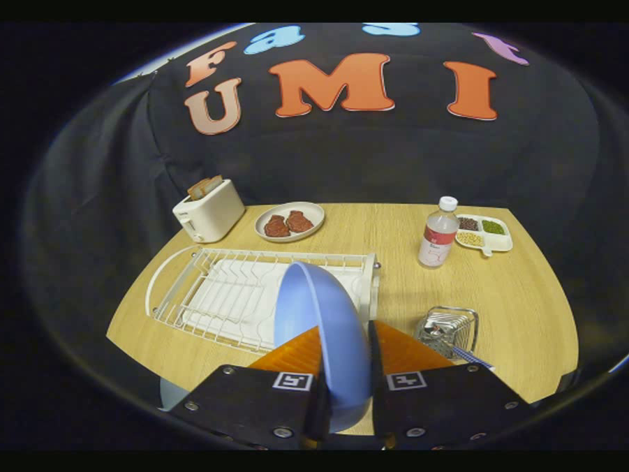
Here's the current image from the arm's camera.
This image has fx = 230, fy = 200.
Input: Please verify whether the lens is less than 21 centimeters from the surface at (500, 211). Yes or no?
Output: no
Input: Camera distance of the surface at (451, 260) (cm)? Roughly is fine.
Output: around 42 centimeters
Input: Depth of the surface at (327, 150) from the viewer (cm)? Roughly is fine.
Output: around 60 centimeters
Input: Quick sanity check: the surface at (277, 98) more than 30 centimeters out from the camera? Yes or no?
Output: yes
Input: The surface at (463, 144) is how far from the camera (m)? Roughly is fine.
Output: around 0.47 meters
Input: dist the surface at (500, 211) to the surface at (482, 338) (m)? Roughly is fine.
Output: around 0.44 meters
